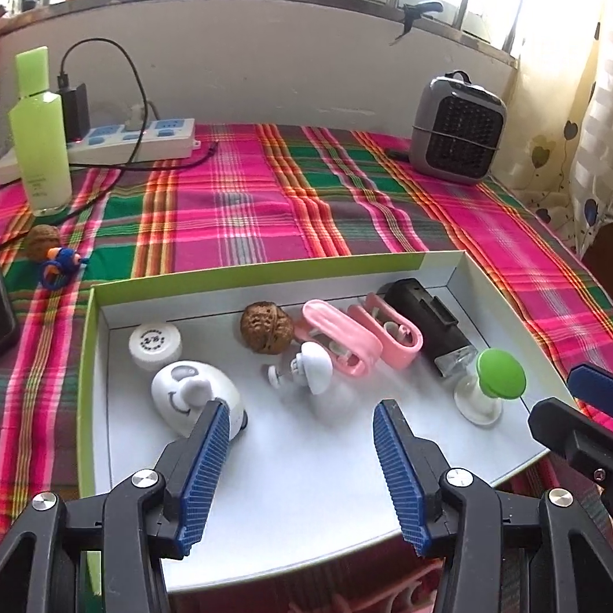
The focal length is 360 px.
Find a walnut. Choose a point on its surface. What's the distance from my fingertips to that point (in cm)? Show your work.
Where the fingertips would meet: at (299, 411), depth ≈ 13.1 cm
Walnut: at (265, 326), depth ≈ 17.6 cm
Ahead = object depth - fingertip depth = 17.6 - 13.1 = 4.5 cm
Right of the fingertips ≈ -1.7 cm
Down from the fingertips ≈ -3.1 cm
Distance = sqrt(ahead^2 + right^2 + down^2) = sqrt(4.5^2 + (-1.7)^2 + (-3.1)^2) = 5.7 cm
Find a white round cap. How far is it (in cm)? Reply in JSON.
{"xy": [154, 339], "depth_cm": 16.5}
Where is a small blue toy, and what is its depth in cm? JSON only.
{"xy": [60, 264], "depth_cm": 19.6}
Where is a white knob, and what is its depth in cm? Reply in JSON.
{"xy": [311, 364], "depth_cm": 16.6}
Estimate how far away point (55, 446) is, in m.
0.136
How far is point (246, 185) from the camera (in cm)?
31.9
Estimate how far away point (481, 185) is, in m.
0.435
